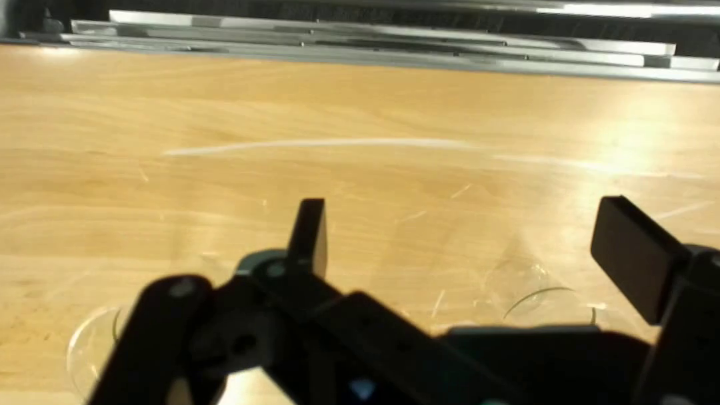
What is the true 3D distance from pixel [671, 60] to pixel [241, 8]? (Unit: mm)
351 millimeters.
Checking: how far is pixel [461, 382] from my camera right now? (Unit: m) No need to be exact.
0.07 meters.
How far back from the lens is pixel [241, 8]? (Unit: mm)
402 millimeters.
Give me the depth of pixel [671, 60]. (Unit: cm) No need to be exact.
38 centimeters.
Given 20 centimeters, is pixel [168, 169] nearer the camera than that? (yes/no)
No.
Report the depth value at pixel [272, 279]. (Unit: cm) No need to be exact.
11 centimeters.
